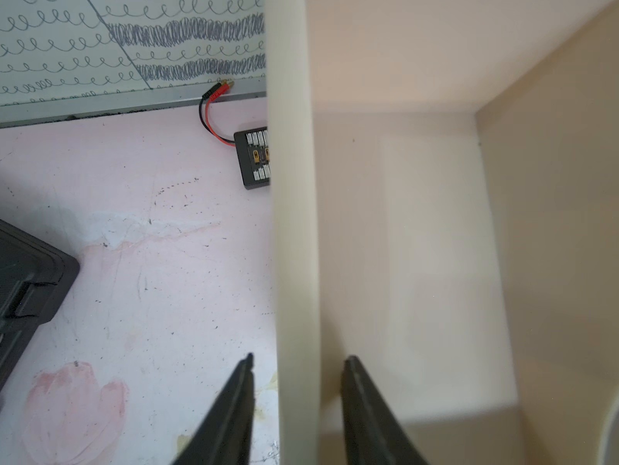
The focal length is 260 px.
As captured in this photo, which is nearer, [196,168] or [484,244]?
[484,244]

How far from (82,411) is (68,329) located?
86mm

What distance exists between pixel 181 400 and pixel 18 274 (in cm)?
20.0

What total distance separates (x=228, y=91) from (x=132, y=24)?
0.124 metres

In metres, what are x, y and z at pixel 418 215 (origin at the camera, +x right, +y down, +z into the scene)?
(0.063, -0.010, 0.154)

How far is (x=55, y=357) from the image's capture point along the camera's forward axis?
0.284 metres

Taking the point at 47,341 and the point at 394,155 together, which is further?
the point at 47,341

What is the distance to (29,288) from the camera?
239 millimetres

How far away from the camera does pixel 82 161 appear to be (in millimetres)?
311

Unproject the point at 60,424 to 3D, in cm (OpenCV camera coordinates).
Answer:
(-27.4, 19.7, 27.7)

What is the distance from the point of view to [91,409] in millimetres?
283

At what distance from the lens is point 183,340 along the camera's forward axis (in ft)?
0.994

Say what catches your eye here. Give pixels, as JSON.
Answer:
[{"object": "side wall", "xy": [293, 201]}]

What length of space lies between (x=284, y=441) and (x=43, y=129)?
17.37 inches

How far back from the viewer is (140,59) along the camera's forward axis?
298mm

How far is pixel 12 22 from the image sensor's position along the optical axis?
231 millimetres

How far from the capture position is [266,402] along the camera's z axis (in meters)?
0.307
